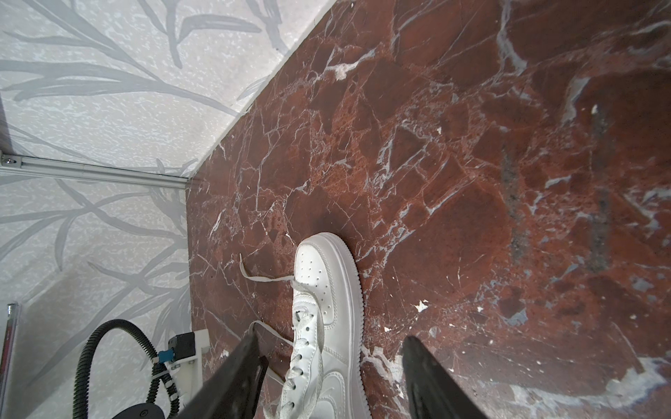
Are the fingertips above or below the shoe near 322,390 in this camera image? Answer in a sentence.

In the camera image, the fingertips are above the shoe near 322,390.

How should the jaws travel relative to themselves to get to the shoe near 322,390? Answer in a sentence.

Expressed in the hand's own frame, the displacement to the shoe near 322,390 is 0.002 m to the left, 0.164 m down and 0.072 m forward.

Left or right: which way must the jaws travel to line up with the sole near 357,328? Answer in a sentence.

To line up with the sole near 357,328, the gripper must shift right.

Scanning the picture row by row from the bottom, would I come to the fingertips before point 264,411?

No.

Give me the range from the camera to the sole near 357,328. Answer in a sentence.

Relative to the camera, the sole near 357,328 sits at a depth of 0.273 m.

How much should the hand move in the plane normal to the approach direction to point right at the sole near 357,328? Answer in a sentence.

The sideways and vertical offset from the gripper's axis to the sole near 357,328 is 0.038 m to the right and 0.148 m down.

